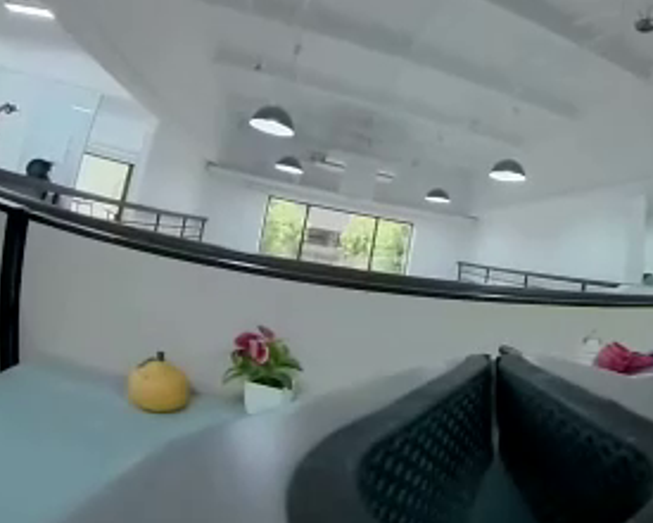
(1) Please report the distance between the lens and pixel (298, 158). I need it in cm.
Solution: Roughly 634.7 cm
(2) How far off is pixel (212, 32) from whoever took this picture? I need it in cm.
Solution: Roughly 445.9 cm
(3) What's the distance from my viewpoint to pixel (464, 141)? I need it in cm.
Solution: Roughly 552.2 cm
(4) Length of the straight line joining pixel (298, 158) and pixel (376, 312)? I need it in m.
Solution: Roughly 5.959 m
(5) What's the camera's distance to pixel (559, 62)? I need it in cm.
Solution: Roughly 313.3 cm
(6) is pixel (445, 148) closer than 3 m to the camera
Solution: No
